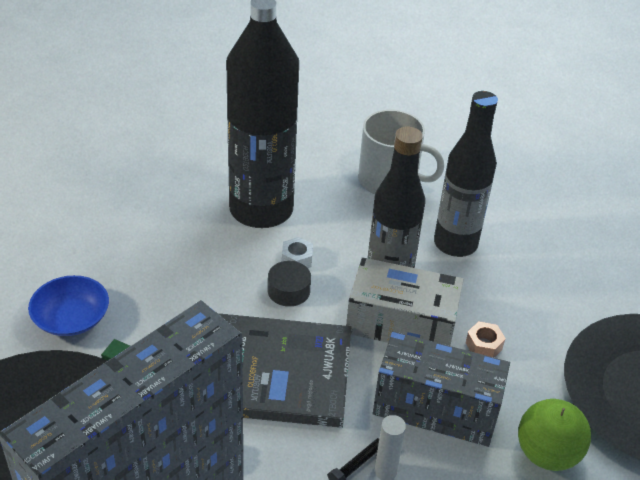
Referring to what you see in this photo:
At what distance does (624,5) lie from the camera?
176.0 centimetres

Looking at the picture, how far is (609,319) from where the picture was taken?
3.836 ft

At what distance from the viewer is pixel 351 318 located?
44.62 inches

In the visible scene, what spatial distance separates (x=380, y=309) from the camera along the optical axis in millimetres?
1111

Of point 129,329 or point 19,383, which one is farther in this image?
point 129,329

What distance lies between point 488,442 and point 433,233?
1.113 feet

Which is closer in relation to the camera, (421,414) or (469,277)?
(421,414)

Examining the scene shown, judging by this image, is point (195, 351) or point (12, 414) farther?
point (12, 414)

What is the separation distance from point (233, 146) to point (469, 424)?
0.451 m

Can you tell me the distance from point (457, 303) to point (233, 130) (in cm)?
34.7

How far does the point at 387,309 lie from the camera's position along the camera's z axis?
1.108 metres

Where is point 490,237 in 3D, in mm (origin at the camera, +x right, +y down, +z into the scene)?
(229, -3, 1290)

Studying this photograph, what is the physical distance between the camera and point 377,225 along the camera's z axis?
3.725 feet

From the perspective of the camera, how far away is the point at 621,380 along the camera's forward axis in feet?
3.668

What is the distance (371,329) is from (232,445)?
300 millimetres

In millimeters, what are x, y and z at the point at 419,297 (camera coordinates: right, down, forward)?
(116, 67, 1119)

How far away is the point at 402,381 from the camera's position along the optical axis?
101.6 centimetres

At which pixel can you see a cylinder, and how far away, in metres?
[289,283], 1.174 metres
